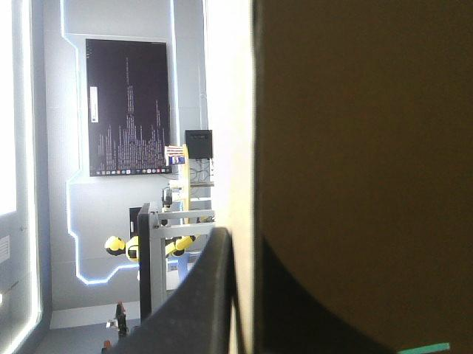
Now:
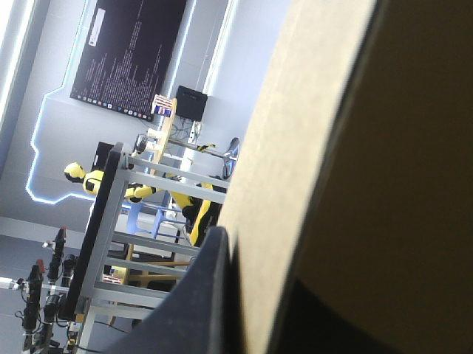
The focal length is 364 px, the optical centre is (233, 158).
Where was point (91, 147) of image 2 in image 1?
[123, 216]
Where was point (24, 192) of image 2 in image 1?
[76, 279]
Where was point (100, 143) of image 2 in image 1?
[130, 209]
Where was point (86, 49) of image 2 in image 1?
[90, 127]
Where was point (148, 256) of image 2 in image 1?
hidden
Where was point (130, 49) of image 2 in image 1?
[130, 113]
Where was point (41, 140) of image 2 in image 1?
[76, 225]
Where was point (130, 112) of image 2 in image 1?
[148, 171]
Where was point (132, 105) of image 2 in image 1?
[148, 163]
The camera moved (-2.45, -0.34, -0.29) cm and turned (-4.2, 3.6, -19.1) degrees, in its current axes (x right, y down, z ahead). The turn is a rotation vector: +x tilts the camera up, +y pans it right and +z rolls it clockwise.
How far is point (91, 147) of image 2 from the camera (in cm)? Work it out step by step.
In image 1: (123, 216)
Lens distortion: small
With the camera's turn undone = (123, 216) rotated by (4.2, -3.6, 19.1) degrees = (90, 147)
Disparity in x = 90 - 91 = -1 px, too small to triangulate
Depth ~ 587.8 cm
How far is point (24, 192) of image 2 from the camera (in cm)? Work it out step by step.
In image 1: (76, 279)
Lens distortion: small
With the camera's turn undone = (76, 279) rotated by (4.2, -3.6, 19.1) degrees = (24, 192)
Disparity in x = 24 - 24 = 0 px, too small to triangulate
Depth ~ 572.2 cm
